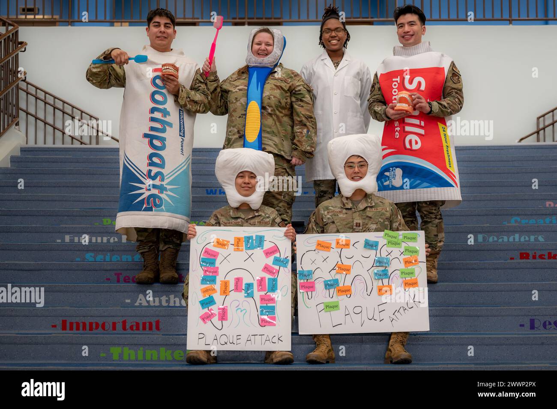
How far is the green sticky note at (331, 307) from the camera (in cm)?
410.2
